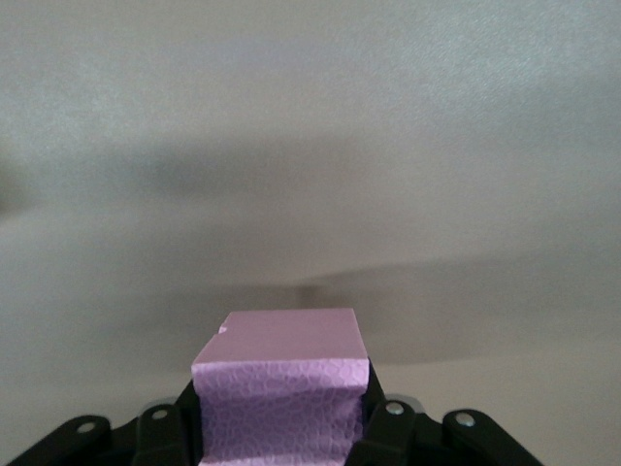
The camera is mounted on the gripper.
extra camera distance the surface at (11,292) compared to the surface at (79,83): 0.043 meters
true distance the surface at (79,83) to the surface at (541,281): 0.276 meters
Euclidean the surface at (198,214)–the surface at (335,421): 0.139 meters
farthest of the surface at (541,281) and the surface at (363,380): The surface at (541,281)
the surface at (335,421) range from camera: 0.120 meters
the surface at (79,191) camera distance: 0.215 meters
